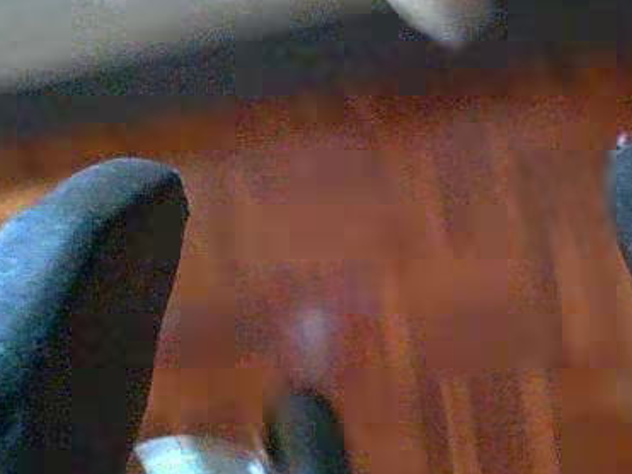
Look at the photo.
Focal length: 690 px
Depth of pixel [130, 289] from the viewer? 0.079 meters.
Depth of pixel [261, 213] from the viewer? 0.680 meters.
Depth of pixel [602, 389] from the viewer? 0.628 meters.
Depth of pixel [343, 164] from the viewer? 0.654 meters.
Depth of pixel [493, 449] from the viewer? 0.649 meters.
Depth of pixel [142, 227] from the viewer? 0.082 meters.
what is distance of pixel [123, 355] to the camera 0.078 meters.
